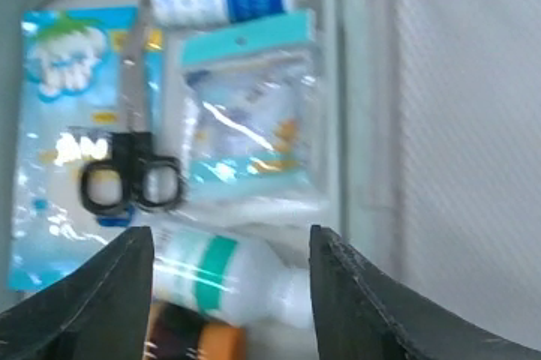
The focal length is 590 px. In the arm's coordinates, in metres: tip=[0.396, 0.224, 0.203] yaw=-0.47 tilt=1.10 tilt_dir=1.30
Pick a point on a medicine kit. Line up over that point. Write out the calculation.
Medicine kit: pixel (459, 89)
Spot straight below the gripper: (351, 262)
Gap right in the picture ≈ 0.059 m
Gap up in the picture ≈ 0.065 m
Picture right, in the arm's axes = (cos(yaw), sin(yaw)) = (cos(-0.47), sin(-0.47)) = (0.892, -0.453)
Picture up, in the arm's axes = (-sin(yaw), cos(yaw)) = (0.453, 0.892)
Move = gap right · picture right + gap up · picture up = 0.059 · (0.892, -0.453) + 0.065 · (0.453, 0.892) = (0.082, 0.031) m
Goal = tip + move = (0.396, 0.224) + (0.082, 0.031) = (0.478, 0.255) m
Distance to move = √(0.082² + 0.031²) = 0.088 m
Lined up before moving (within 0.02 m)? 0.088 ≥ 0.02, so no
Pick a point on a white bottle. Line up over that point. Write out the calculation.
White bottle: pixel (227, 276)
Spot straight below the gripper: (351, 262)
Gap right in the picture ≈ -0.050 m
Gap up in the picture ≈ -0.007 m
Picture right, in the arm's axes = (cos(yaw), sin(yaw)) = (cos(-0.47), sin(-0.47)) = (0.892, -0.453)
Picture up, in the arm's axes = (-sin(yaw), cos(yaw)) = (0.453, 0.892)
Move = gap right · picture right + gap up · picture up = -0.050 · (0.892, -0.453) + (-0.007) · (0.453, 0.892) = (-0.048, 0.016) m
Goal = tip + move = (0.396, 0.224) + (-0.048, 0.016) = (0.348, 0.240) m
Distance to move = √((-0.048)² + 0.016²) = 0.051 m
Lined up before moving (within 0.02 m)? 0.051 ≥ 0.02, so no
